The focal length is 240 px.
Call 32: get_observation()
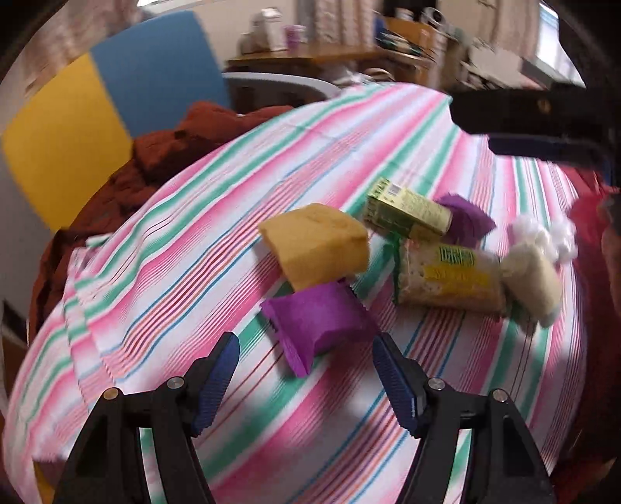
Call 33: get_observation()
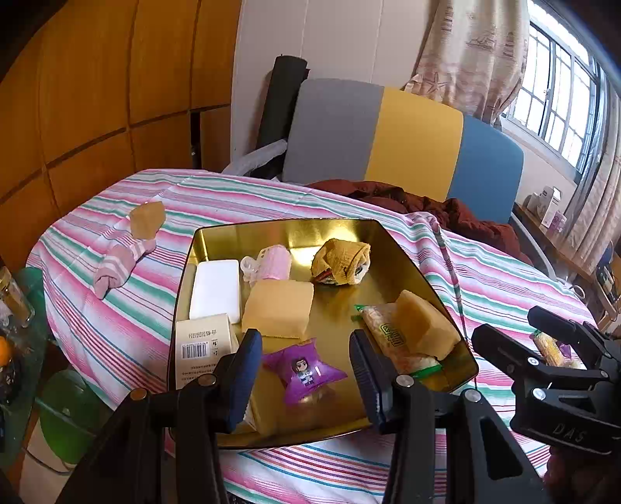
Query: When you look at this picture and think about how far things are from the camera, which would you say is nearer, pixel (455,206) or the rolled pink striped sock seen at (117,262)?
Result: the rolled pink striped sock seen at (117,262)
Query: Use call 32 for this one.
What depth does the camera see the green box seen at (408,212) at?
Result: 0.170 m
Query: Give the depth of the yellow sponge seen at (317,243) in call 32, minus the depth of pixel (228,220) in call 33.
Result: -0.272 m
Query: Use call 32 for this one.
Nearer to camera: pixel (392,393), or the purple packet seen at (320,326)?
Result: pixel (392,393)
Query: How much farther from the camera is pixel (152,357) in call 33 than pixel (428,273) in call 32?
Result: 0.050 m
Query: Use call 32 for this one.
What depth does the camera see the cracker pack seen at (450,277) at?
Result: 0.150 m
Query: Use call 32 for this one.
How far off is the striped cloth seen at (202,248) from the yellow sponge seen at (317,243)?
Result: 0.113 m
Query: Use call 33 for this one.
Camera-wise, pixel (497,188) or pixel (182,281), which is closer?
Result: pixel (182,281)
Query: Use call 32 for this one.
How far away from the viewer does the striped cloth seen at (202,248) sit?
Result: 0.198 m
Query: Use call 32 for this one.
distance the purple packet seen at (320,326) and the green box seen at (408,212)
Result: 0.113 m
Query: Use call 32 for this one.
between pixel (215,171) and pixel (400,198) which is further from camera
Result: pixel (215,171)
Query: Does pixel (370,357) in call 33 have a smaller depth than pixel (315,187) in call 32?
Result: yes
